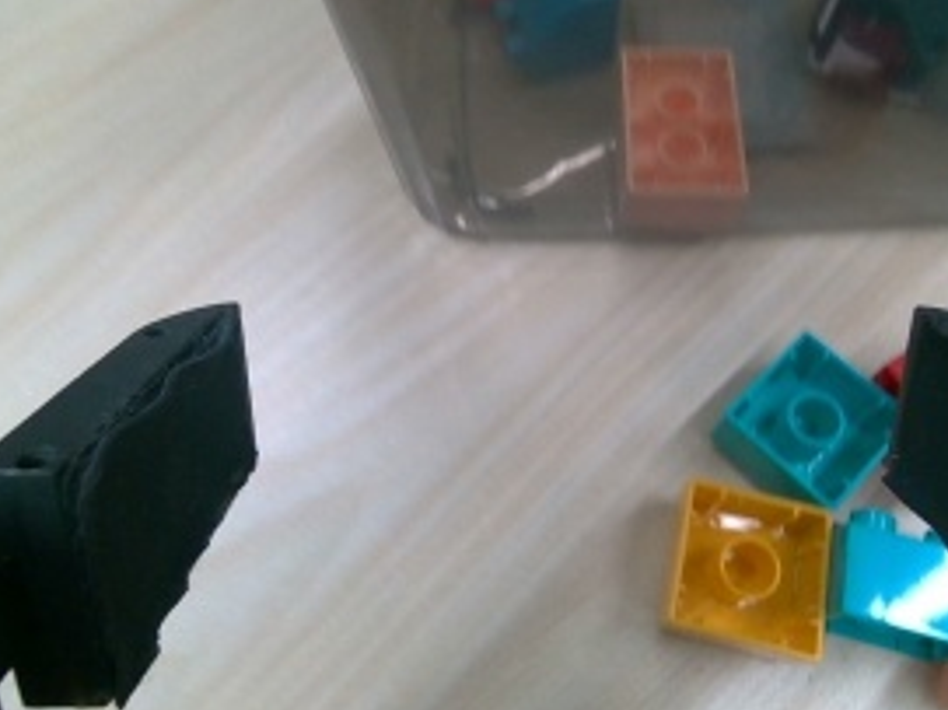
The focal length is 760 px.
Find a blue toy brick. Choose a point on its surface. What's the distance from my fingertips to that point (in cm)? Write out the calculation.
Where the fingertips would meet: at (567, 355), depth ≈ 11.4 cm
Blue toy brick: at (806, 424), depth ≈ 18.5 cm
Ahead = object depth − fingertip depth = 18.5 − 11.4 = 7.1 cm
Right of the fingertips ≈ 6.4 cm
Down from the fingertips ≈ 2.2 cm
Distance = √(ahead² + right² + down²) = √(7.1² + 6.4² + 2.2²) = 9.8 cm
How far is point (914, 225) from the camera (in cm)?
22.1
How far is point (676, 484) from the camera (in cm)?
19.4
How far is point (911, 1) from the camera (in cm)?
13.2
